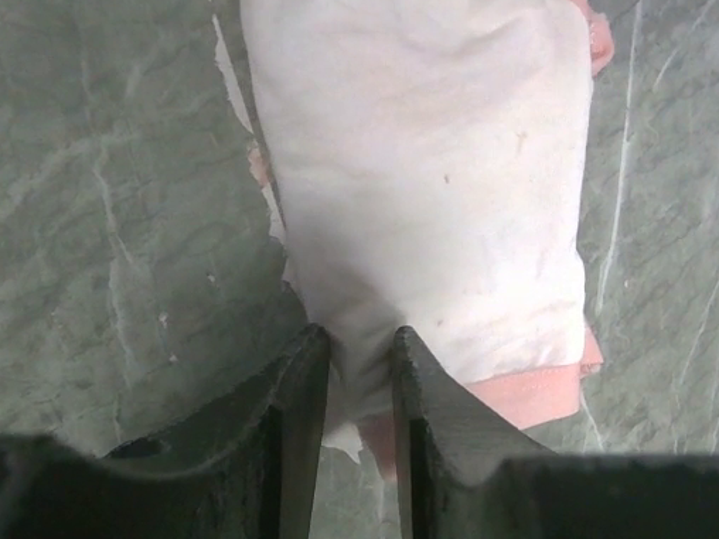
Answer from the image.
Q: How far back from the lens is pixel (347, 7)? Round it.
A: 13 cm
Q: Out of pixel (214, 316) and pixel (637, 10), which is closer in?
A: pixel (214, 316)
Q: How much distance separates the camera from pixel (74, 64)? Round it.
A: 12 cm
Q: Camera distance of pixel (657, 258)? Round it.
A: 21 cm
Q: Which is further into the scene, pixel (544, 326) or pixel (620, 126)?
A: pixel (620, 126)
